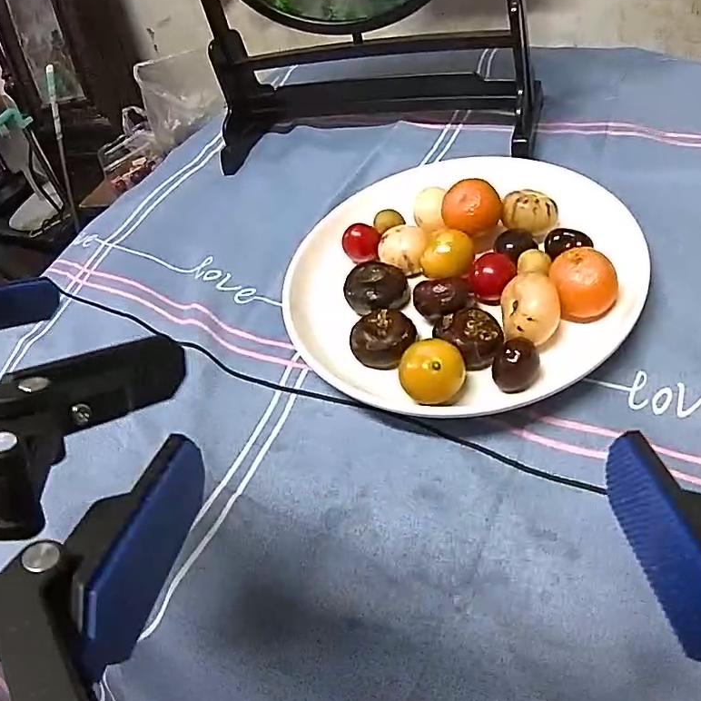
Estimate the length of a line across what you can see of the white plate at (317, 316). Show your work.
Actual size ≈ 25.2 cm
Opposite edges: (284, 320), (649, 255)
Size in the image = sqrt((649 - 284)^2 + (320 - 255)^2) = 371 px
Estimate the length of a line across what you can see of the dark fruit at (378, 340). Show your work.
Actual size ≈ 4.2 cm
Opposite edges: (361, 363), (400, 312)
Size in the image = sqrt((400 - 361)^2 + (363 - 312)^2) = 64 px
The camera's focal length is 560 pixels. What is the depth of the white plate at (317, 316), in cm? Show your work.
Distance from the camera = focal length * actual size / size in the image = 560 * 25.2 / 371 = 38.0 cm
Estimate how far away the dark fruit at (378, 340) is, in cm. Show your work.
Distance from the camera = focal length * actual size / size in the image = 560 * 4.2 / 64 = 36.8 cm
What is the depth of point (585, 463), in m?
0.290
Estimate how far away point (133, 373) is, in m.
0.129
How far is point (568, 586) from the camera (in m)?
0.241
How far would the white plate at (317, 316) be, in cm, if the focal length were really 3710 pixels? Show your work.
Distance from the camera = focal length * actual size / size in the image = 3710 * 25.2 / 371 = 252.0 cm
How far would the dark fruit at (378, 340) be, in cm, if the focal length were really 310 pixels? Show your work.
Distance from the camera = focal length * actual size / size in the image = 310 * 4.2 / 64 = 20.3 cm
